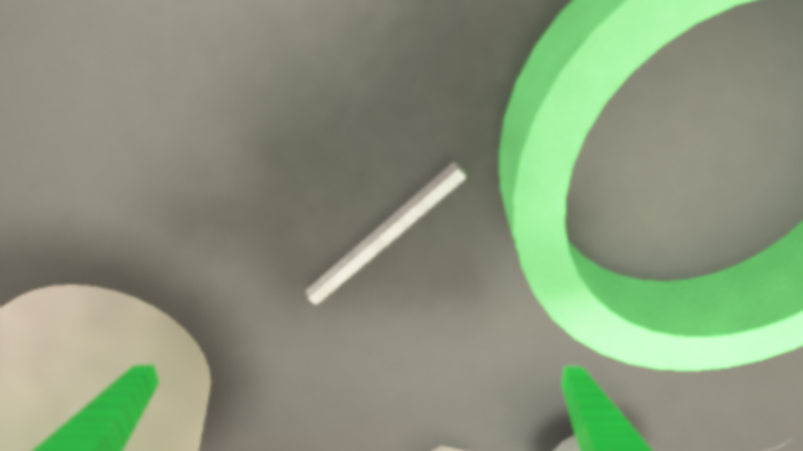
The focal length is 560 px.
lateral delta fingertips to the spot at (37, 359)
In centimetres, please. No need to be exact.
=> About 7 centimetres to the left, I think.
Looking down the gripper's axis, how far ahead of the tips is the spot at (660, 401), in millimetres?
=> 50 millimetres forward.
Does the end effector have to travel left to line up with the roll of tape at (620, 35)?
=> Nope
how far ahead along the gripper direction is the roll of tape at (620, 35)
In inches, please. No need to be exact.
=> About 1 inch, forward only.
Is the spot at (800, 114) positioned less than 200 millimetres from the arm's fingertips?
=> Yep
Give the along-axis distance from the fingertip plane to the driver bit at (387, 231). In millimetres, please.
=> Roughly 43 millimetres.
